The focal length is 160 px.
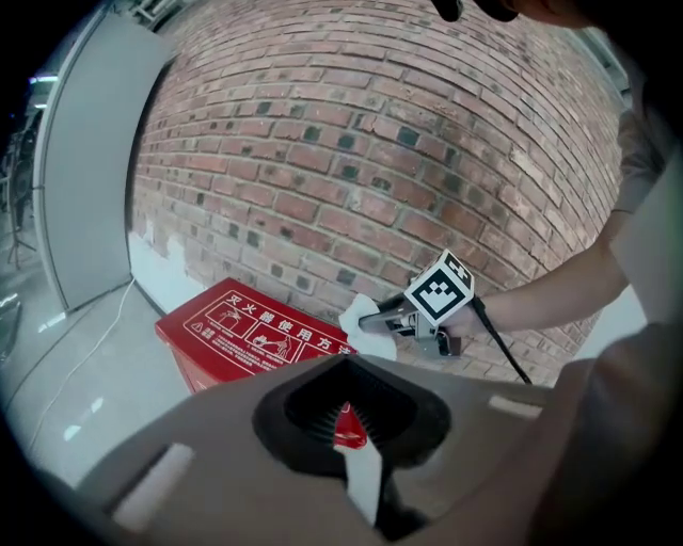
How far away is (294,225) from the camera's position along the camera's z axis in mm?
377

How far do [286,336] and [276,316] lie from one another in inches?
2.00

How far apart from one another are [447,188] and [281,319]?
439mm

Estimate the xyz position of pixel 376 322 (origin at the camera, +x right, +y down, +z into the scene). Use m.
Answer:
(0.055, 0.082, 0.265)

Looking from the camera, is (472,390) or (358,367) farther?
(358,367)

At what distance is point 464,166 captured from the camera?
268 mm

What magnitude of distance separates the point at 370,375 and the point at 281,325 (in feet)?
0.77

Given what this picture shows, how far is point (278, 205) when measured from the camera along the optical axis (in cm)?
36.7

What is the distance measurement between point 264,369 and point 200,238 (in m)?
0.53

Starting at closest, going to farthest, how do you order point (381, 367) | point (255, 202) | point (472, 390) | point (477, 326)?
point (472, 390), point (381, 367), point (477, 326), point (255, 202)

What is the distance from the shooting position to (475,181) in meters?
0.27

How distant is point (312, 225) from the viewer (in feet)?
1.22

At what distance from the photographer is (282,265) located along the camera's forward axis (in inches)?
16.39

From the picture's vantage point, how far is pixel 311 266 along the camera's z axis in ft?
1.32

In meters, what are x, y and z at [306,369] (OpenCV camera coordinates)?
(-0.021, 0.054, 0.082)

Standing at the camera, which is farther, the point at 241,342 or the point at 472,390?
the point at 241,342

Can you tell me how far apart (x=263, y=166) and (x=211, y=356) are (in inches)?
16.67

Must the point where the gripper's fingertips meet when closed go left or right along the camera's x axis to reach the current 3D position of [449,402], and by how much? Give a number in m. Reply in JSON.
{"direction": "right", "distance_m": 0.033}

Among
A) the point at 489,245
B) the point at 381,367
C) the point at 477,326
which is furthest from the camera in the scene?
the point at 489,245

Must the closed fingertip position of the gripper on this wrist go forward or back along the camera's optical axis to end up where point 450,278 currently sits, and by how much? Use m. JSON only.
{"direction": "forward", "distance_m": 0.069}

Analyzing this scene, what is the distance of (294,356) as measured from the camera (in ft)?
0.75

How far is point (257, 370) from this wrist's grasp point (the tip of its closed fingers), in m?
0.17

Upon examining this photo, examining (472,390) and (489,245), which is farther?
(489,245)

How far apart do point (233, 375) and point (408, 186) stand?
0.45 metres

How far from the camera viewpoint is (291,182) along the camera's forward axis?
344 mm

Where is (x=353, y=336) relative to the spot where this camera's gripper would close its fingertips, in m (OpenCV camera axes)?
(0.011, 0.064, 0.183)

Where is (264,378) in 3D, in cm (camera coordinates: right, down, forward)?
(-4.0, 5.2, 6.8)
